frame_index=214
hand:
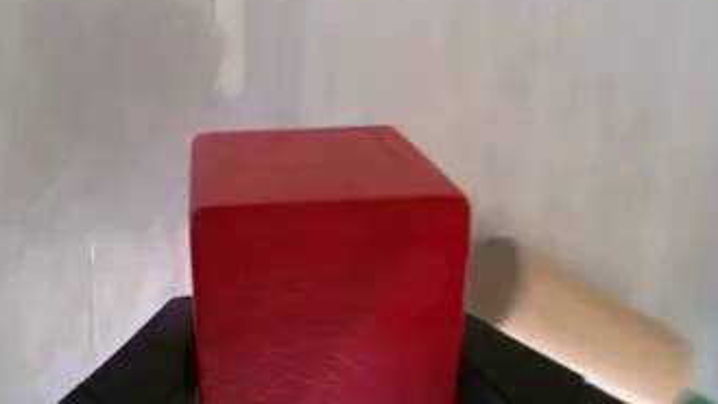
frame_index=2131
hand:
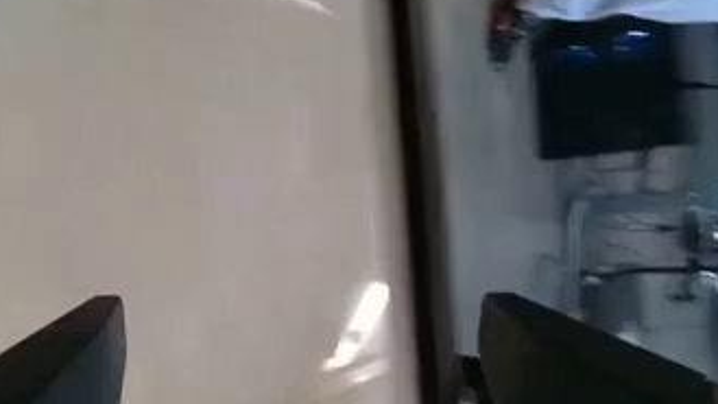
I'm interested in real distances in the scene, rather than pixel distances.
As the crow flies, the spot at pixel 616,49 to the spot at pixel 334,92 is 259.5 centimeters.
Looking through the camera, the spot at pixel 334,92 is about 37.2 centimeters away.
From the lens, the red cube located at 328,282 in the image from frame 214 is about 7.8 centimeters away.
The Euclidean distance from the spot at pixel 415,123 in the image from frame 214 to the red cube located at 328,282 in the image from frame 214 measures 12.4 centimeters.
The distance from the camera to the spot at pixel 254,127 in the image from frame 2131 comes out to 32.0 centimeters.
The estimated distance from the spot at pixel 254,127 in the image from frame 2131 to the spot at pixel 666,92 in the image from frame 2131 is 265.6 centimeters.
